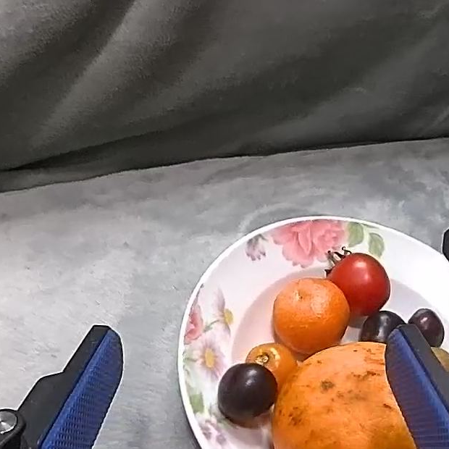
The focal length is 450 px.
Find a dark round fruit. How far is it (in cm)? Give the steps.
Pixel: (248, 389)
Edge pixels: (219, 383), (274, 402)
Span in the image = √((274 − 219)² + (402 − 383)²) = 58 px
Physical span ≈ 2.2 cm
Distance = focal length × physical span / span in the image = 450 × 2.2 / 58 = 17.1 cm
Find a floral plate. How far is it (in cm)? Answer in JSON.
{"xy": [228, 310], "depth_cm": 20.5}
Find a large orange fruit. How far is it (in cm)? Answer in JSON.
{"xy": [341, 437], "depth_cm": 13.2}
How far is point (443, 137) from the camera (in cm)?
43.4
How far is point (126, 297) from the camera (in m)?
0.221
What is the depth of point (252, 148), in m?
0.341
